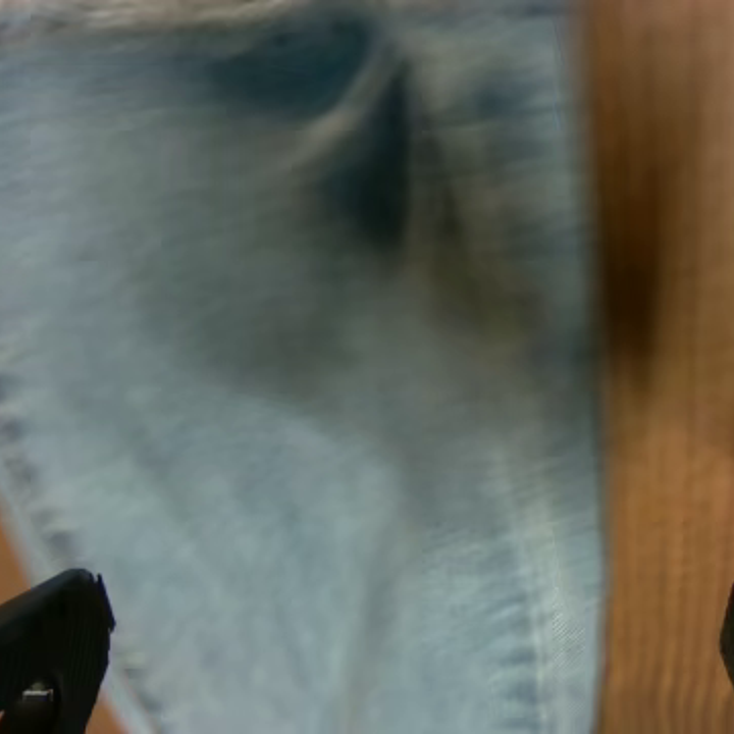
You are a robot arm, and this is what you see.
Give me the fingertip distance to the denim @ (221, 227).

2.6 in

